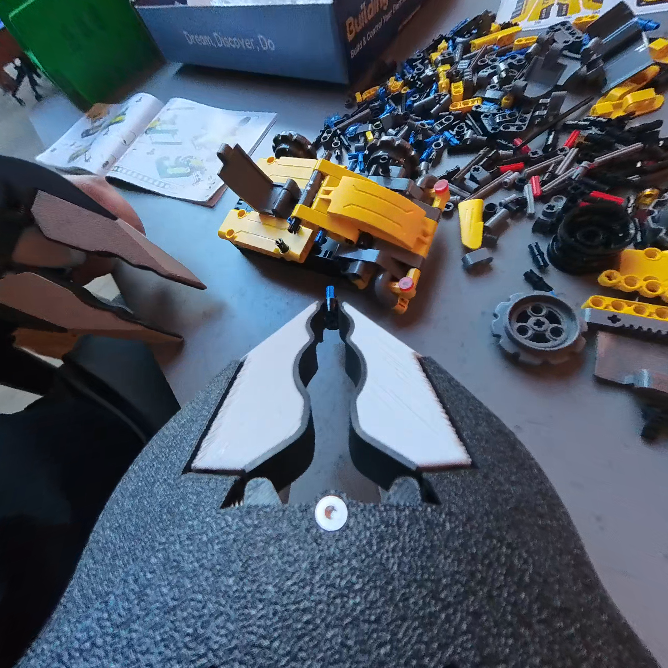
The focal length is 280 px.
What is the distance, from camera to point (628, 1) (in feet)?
0.712

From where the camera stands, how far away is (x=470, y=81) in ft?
0.693

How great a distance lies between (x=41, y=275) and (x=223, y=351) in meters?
0.115

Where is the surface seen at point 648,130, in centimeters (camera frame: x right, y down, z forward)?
(18.6, -12.0, 16.6)

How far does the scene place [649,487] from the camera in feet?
0.372

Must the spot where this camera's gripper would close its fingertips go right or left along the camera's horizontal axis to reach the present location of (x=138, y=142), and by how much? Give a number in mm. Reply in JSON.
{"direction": "left", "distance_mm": 227}

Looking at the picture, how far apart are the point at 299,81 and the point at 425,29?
0.134 m

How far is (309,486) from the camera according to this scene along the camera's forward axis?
148mm

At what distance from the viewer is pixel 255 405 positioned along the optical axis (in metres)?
0.079

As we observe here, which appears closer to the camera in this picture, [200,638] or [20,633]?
[200,638]

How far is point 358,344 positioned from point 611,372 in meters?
0.121

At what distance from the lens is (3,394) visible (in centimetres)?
123.3

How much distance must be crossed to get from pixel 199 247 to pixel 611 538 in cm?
30.6

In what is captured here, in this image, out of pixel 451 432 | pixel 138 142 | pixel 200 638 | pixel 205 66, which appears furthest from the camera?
pixel 205 66

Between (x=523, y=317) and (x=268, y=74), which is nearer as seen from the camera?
(x=523, y=317)

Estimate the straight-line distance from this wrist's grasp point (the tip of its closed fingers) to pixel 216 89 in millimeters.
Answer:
371

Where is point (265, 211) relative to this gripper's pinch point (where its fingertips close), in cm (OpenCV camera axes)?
(-4.5, -6.7, 3.3)

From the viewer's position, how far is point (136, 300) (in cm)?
23.9

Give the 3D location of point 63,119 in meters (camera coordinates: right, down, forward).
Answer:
(-0.430, -0.341, 0.446)

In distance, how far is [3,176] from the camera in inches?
6.29

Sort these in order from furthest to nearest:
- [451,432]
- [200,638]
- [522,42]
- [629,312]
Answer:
[522,42]
[629,312]
[451,432]
[200,638]

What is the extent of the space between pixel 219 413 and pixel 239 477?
0.020 meters

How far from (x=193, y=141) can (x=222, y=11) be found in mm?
118

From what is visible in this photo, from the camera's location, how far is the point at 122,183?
0.320 metres

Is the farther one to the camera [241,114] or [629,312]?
[241,114]

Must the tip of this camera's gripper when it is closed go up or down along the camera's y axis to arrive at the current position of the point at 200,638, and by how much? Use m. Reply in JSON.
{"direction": "down", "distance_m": 0.055}

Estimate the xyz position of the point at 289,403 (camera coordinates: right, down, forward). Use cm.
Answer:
(-1.3, 2.0, 7.9)
